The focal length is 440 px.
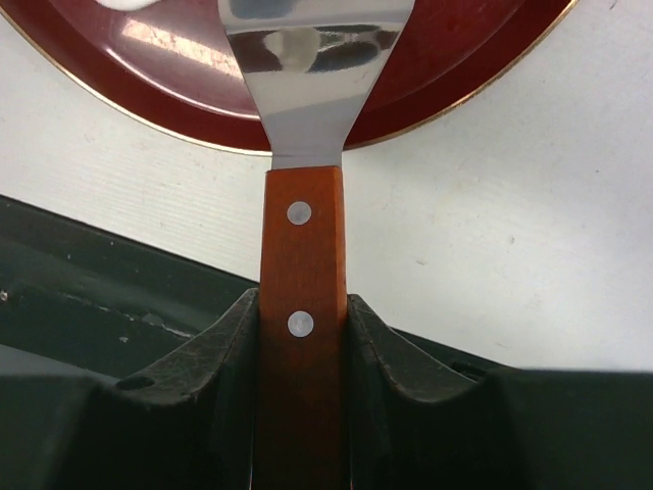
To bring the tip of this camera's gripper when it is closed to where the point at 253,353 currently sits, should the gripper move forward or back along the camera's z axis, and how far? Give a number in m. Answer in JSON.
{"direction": "back", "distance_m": 0.043}

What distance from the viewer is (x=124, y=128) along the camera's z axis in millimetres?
247

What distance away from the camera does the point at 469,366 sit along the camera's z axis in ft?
1.09

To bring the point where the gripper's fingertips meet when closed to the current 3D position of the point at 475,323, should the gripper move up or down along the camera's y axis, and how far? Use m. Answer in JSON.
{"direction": "down", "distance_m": 0.037}

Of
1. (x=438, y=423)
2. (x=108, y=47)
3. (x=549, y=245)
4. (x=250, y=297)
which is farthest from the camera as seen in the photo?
(x=549, y=245)

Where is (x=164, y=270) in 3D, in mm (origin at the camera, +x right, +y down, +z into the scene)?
(-110, 17, 297)

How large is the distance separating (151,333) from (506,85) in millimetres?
284

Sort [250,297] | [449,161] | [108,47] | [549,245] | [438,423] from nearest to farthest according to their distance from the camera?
[438,423], [250,297], [108,47], [449,161], [549,245]

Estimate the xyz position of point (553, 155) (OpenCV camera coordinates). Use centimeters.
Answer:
(12.7, -5.0, 25.2)

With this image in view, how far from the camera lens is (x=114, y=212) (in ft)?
0.90

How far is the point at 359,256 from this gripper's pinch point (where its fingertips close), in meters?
0.14

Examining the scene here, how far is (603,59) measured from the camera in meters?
0.23

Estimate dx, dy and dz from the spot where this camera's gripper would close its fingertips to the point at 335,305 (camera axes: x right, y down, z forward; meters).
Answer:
(0.011, -0.002, -0.032)

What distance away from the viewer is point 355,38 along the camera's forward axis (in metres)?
0.15

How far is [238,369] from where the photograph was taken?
84mm

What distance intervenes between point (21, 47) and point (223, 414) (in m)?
0.25

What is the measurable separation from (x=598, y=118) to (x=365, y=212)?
0.14 m

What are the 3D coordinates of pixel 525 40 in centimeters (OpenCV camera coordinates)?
(9.4, -9.7, 21.1)

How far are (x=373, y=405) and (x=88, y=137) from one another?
24.8 cm

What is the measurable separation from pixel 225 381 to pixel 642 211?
11.26 inches

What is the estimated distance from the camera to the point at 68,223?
0.28m

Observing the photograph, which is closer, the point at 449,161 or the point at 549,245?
the point at 449,161

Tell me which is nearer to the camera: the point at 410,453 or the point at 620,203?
the point at 410,453

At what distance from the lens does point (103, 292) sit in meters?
0.31

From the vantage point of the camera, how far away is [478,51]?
221 millimetres

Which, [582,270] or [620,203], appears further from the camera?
[582,270]

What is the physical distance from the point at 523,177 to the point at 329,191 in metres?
0.17
